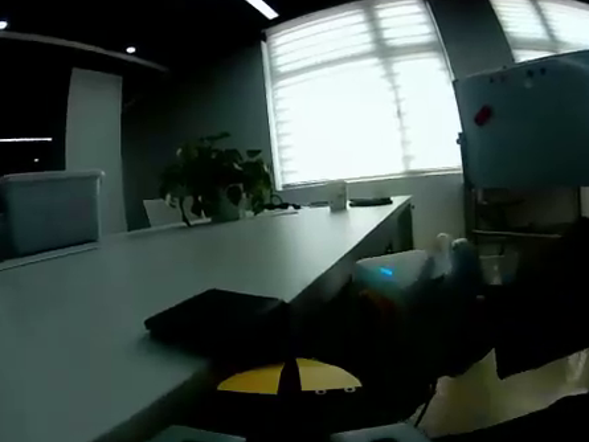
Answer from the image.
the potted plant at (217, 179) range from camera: 0.934 meters
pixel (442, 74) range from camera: 1.907 meters
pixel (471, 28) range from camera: 1.667 meters
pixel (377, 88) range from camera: 2.188 meters
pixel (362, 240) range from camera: 0.301 meters
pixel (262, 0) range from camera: 1.872 meters
